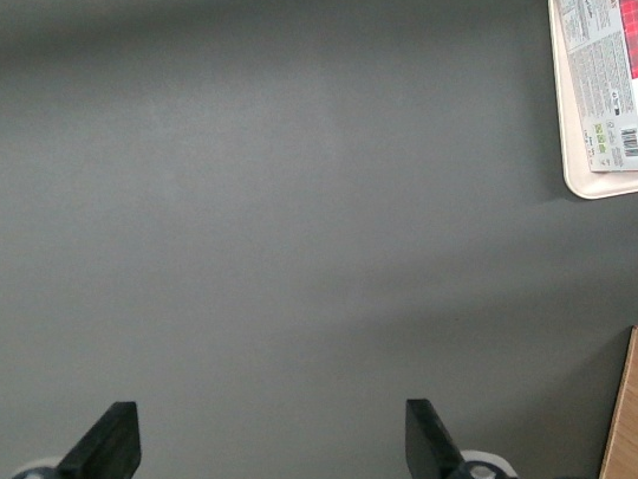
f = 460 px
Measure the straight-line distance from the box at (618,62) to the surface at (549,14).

10.7 centimeters

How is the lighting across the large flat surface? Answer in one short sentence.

The lighting is soft and uneven, with darker shadowed areas along the top and towards the lower right.

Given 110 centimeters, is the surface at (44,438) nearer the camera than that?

yes

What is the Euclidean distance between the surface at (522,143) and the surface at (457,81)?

10.4 centimeters

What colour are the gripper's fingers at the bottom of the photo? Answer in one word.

Black

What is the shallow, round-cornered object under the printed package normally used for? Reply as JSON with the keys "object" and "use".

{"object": "tray", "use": "holding or carrying items"}

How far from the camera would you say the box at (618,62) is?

45.0 centimeters

